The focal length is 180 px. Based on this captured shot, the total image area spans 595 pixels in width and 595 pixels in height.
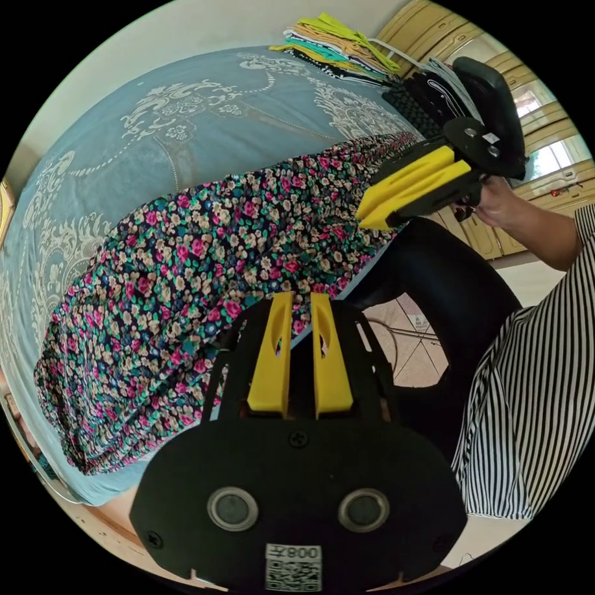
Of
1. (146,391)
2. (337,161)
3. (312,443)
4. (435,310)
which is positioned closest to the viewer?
(312,443)

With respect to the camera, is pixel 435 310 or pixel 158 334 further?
pixel 435 310

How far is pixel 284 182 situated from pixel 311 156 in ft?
0.27

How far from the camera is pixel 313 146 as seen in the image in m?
0.30

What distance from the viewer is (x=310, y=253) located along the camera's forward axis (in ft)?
0.84

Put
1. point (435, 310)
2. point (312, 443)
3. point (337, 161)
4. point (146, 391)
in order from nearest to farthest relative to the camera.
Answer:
point (312, 443), point (146, 391), point (337, 161), point (435, 310)

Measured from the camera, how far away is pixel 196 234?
0.21m

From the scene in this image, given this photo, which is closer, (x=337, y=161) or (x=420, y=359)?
(x=337, y=161)

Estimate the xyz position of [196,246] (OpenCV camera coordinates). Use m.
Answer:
(-0.130, -0.066, 0.210)

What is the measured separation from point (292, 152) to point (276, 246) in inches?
8.38

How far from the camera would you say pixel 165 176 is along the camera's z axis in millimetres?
229

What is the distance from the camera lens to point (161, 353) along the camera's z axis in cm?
19.5

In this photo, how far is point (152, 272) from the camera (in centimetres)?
19.6

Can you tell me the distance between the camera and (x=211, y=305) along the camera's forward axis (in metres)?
0.22

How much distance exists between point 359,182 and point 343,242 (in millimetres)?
142

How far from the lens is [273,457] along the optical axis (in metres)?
0.04

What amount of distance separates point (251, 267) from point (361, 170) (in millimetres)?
290

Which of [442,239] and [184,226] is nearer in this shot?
[184,226]

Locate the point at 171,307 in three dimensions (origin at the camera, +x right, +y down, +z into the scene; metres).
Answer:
(-0.164, 0.013, 0.205)

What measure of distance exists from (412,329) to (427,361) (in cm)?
35.2

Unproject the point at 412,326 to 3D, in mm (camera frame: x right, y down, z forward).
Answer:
(818, 203, 1131)

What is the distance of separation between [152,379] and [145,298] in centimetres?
11.0

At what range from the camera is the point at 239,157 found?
26.3 cm
